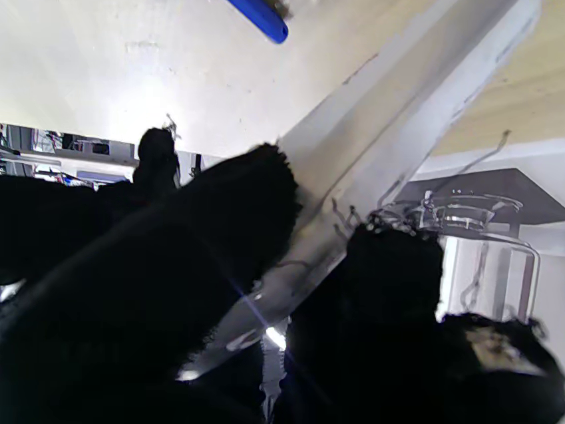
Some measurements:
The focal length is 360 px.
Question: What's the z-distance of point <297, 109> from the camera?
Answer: Roughly 42.7 centimeters.

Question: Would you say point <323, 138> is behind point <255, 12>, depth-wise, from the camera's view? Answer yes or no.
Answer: No.

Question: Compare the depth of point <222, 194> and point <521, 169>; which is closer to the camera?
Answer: Point <222, 194>.

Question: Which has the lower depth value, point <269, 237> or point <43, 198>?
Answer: Point <269, 237>.

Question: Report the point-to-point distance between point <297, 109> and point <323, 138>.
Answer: Roughly 34.4 centimeters.

